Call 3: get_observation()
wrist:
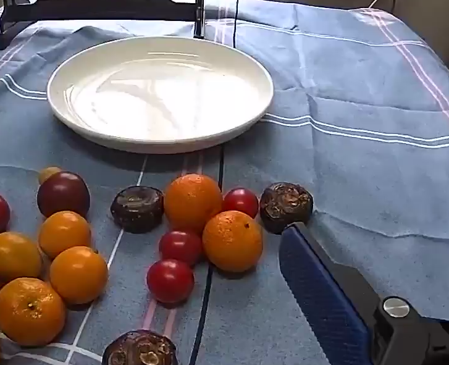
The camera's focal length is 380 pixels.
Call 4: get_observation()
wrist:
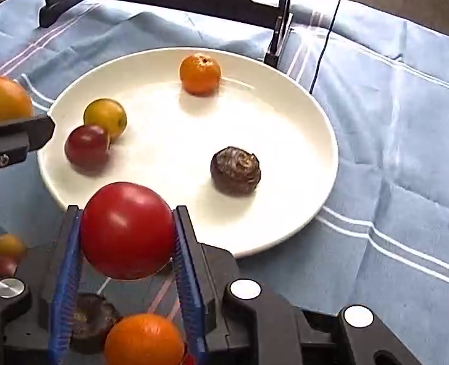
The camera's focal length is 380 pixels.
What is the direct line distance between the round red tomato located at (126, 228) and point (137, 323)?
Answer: 11.9 cm
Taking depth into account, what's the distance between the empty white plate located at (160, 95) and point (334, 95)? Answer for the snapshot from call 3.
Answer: 23.2 cm
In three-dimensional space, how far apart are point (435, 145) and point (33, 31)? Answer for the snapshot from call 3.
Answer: 67.1 cm
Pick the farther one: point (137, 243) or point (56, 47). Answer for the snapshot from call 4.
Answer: Point (56, 47)
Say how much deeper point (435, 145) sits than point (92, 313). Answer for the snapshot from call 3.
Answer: 18.4 cm
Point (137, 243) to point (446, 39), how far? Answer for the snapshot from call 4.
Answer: 68.2 cm
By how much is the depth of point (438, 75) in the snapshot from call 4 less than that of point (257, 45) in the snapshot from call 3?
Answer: 10.2 cm
